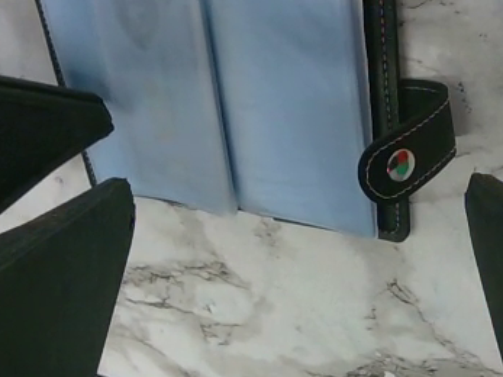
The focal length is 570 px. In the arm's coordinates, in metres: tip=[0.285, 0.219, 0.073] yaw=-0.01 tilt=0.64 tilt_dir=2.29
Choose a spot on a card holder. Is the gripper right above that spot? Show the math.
Card holder: at (412, 142)
Where the gripper would land: (366, 121)
Error right in the image ~ 0.021 m
Error up in the image ~ 0.004 m
Image right, in the arm's axes = (cos(yaw), sin(yaw)) = (cos(-0.01), sin(-0.01)) = (1.000, -0.010)
Image up, in the arm's axes = (-sin(yaw), cos(yaw)) = (0.010, 1.000)
Move = error right * image right + error up * image up = 0.021 * (1.000, -0.010) + 0.004 * (0.010, 1.000) = (0.021, 0.004) m
Target = tip + move = (0.285, 0.219) + (0.021, 0.004) = (0.306, 0.223) m
Distance to move = sqrt(0.021**2 + 0.004**2) = 0.021 m
Lined up (within 0.02 m)? 0.021 >= 0.02, so no
